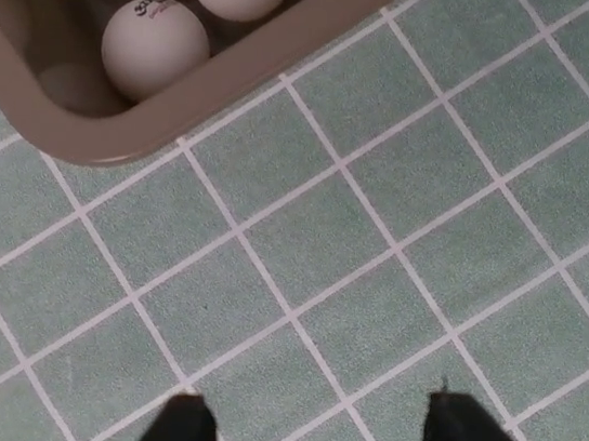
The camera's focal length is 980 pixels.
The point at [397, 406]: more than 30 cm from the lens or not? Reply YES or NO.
YES.
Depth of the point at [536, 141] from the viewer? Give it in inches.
14.9 in.
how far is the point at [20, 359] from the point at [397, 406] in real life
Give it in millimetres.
145 mm.
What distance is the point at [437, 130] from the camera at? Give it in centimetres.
38.0 cm.
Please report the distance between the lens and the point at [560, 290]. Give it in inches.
14.6 in.
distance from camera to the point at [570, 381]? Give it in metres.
0.366 m.
